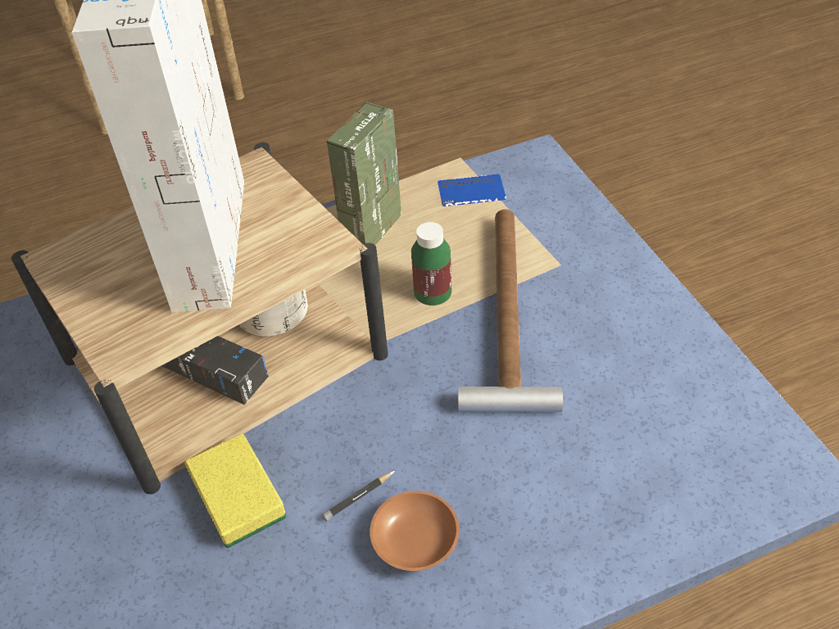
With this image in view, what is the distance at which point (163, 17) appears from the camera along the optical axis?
716 mm

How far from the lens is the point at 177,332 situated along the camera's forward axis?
2.879ft

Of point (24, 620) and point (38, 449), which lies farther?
point (38, 449)

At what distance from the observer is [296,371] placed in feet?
3.42

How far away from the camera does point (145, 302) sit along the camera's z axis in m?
0.91

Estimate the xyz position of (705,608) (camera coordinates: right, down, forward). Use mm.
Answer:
(486, 500, 1581)

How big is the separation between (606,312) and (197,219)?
507mm

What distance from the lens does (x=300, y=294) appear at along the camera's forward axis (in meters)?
1.06

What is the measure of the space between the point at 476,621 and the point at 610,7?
246.8 centimetres

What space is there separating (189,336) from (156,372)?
199mm

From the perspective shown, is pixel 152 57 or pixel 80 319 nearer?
pixel 152 57

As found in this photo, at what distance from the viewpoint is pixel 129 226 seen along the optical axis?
0.98m

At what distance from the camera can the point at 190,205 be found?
798mm

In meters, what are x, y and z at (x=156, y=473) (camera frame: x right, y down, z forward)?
(-0.271, 0.164, 0.957)

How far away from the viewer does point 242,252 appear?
3.108 feet

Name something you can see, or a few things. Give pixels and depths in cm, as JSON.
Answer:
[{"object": "card", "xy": [471, 190], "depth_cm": 125.1}, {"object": "bowl", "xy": [414, 531], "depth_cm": 90.6}]

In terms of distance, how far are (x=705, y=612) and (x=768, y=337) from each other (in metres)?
0.66
